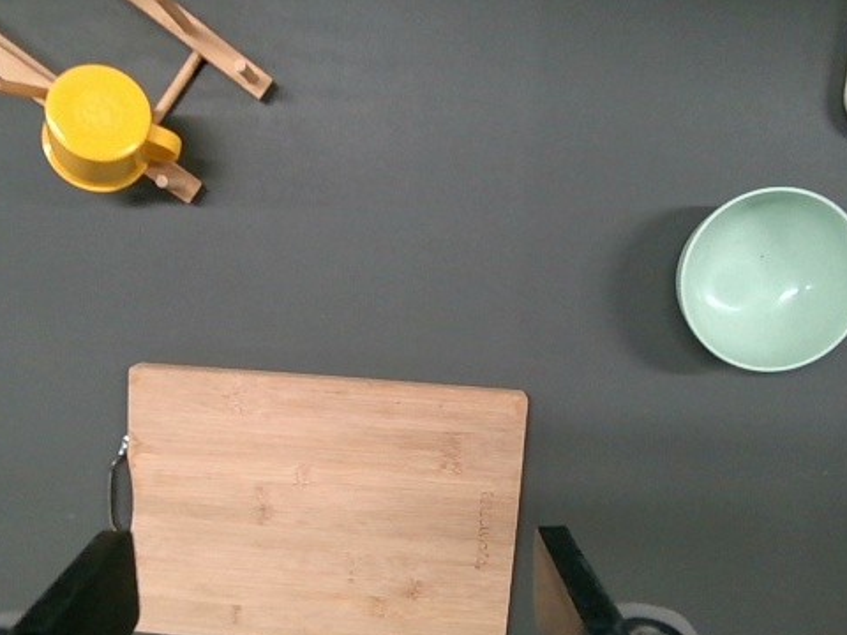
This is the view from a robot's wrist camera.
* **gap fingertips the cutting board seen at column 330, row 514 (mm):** 423
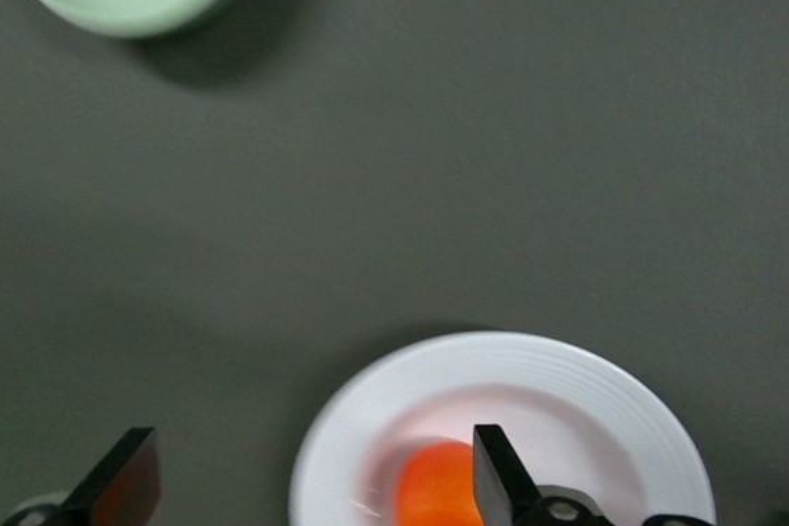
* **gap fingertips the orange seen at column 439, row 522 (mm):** 135
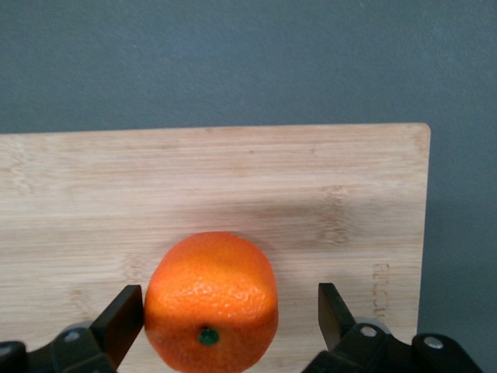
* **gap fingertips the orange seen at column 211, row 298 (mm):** 41
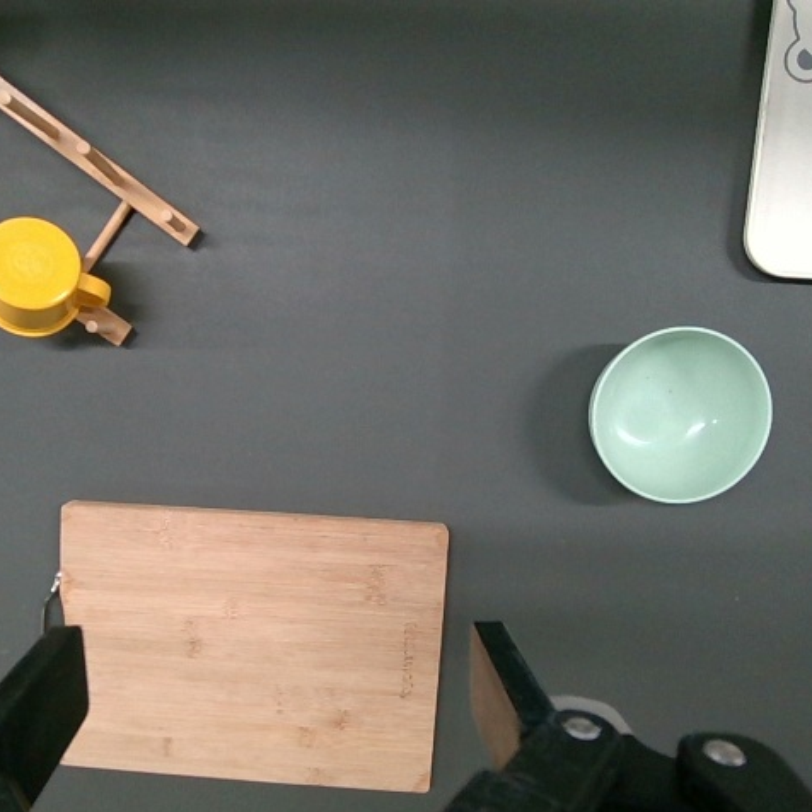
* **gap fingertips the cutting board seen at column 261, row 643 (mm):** 425
